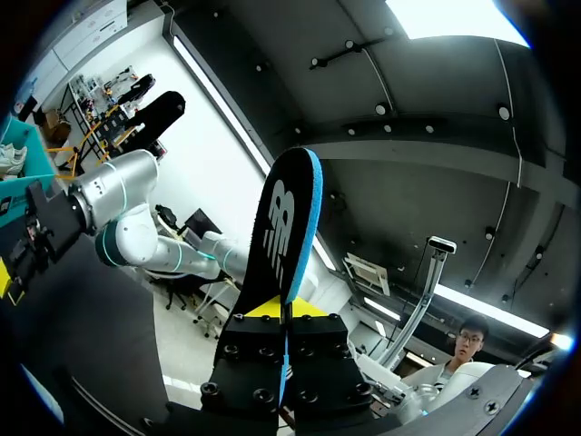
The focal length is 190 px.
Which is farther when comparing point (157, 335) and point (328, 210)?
point (328, 210)

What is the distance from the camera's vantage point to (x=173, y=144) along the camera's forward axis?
2.399m

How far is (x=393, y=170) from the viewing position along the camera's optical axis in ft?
7.441

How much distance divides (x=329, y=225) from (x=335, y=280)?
5.698ft

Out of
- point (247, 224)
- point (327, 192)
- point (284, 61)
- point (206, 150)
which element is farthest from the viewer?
point (327, 192)

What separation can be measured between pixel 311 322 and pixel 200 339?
105.15 inches

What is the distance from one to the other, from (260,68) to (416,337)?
22.554 ft

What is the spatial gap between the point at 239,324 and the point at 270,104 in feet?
11.219

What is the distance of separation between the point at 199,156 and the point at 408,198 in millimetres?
3234

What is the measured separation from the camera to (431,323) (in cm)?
287.3

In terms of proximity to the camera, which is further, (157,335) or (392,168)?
(392,168)

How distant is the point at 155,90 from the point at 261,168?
2.438 m

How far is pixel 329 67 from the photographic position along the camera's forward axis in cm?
175.0

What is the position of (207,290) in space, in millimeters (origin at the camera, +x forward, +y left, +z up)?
(3211, 1526, -1259)

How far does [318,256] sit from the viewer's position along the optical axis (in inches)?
183.24

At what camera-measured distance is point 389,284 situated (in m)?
3.658

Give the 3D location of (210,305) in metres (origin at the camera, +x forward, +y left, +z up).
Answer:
(3.094, 1.452, -1.524)

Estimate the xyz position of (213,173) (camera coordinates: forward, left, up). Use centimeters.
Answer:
(290.7, 123.3, 81.7)

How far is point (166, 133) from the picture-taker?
2.278 metres

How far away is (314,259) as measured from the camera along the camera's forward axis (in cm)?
460.7

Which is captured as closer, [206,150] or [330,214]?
[206,150]

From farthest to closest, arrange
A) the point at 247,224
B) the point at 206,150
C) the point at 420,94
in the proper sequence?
the point at 247,224 > the point at 206,150 > the point at 420,94

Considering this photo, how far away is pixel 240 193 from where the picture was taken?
3265mm
